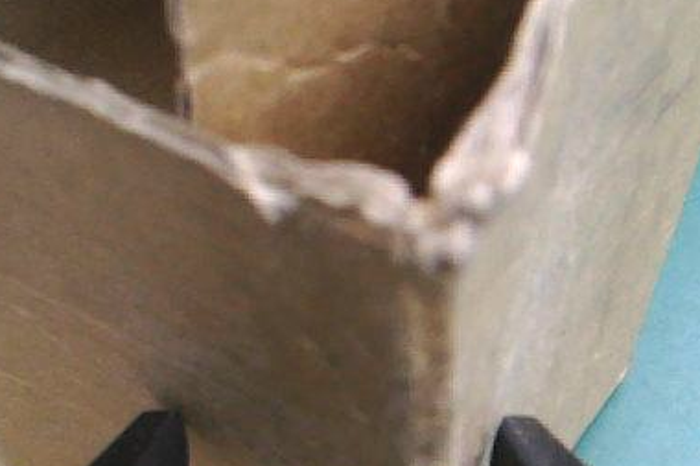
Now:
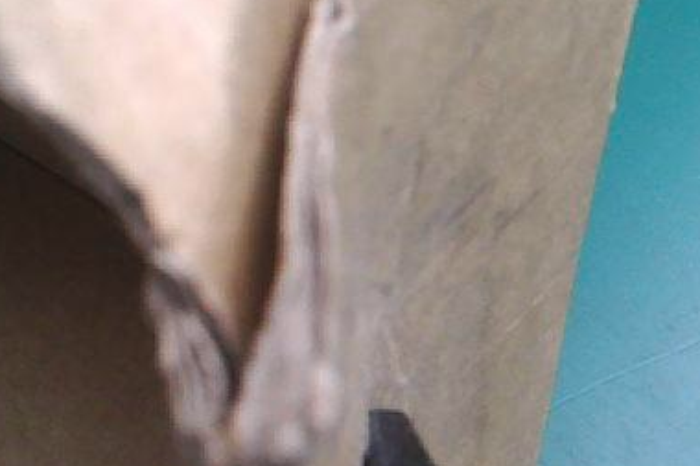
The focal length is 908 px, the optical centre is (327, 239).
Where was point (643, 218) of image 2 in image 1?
out of view
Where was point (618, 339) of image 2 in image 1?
out of view
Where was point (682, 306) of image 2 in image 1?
out of view
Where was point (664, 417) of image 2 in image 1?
out of view
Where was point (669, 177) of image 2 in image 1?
out of view
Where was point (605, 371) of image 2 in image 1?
out of view
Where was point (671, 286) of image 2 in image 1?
out of view
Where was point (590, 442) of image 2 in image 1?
out of view
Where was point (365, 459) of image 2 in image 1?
on the gripper
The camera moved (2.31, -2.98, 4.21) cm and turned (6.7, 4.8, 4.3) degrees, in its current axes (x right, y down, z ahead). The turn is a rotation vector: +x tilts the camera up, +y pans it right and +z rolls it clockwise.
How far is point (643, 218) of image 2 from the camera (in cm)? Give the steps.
Match in image 1: out of view, so can't triangulate
Depth by eye ~ 27.7 cm
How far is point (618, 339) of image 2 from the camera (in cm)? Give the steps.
Match in image 1: out of view, so can't triangulate
Depth by eye ~ 25.3 cm
